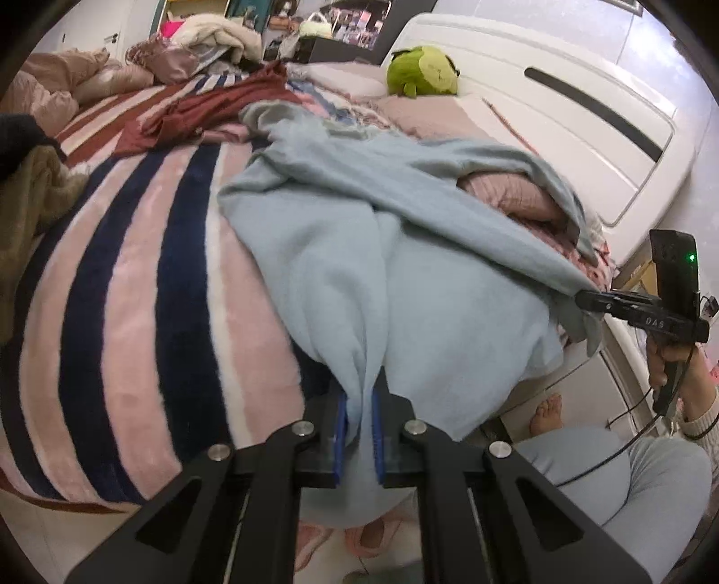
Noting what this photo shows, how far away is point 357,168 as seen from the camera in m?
0.232

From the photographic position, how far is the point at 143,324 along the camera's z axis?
0.380 feet

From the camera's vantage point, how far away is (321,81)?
2.752ft

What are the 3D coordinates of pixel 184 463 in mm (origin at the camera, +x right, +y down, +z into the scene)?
(-82, 76, 95)

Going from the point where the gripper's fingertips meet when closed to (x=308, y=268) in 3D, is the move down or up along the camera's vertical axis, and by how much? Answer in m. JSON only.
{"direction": "up", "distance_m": 0.054}

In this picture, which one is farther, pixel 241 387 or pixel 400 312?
pixel 400 312

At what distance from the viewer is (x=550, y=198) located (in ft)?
1.197

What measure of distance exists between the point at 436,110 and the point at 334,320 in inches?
29.35

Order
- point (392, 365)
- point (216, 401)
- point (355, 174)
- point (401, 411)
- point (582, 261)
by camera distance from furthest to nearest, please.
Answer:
point (582, 261)
point (355, 174)
point (392, 365)
point (216, 401)
point (401, 411)

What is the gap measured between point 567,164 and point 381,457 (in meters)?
0.884

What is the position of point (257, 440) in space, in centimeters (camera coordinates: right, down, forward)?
(-4.9, 6.7, 11.6)

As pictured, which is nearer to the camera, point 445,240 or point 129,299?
point 129,299

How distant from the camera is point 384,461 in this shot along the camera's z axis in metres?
0.069

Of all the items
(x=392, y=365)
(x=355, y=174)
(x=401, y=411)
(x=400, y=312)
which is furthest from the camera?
(x=355, y=174)

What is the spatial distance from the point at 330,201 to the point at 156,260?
14.1cm

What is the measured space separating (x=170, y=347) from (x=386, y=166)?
0.253 metres

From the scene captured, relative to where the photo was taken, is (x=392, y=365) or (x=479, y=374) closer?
(x=392, y=365)

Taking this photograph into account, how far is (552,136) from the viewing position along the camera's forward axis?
22.03 inches

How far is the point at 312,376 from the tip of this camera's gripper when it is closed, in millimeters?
26

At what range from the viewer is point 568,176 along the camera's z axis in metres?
0.553

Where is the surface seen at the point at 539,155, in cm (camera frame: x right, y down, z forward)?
(54.3, -44.5, 60.7)

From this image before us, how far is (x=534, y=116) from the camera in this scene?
58.7 cm

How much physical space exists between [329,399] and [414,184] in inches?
9.01

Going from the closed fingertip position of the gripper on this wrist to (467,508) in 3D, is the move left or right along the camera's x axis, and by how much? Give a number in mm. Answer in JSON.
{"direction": "right", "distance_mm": 25}

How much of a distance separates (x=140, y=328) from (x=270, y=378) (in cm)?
7.9

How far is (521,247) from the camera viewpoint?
224mm

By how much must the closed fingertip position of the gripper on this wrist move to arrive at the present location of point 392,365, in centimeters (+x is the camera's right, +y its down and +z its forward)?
(1.9, -0.2, 1.4)
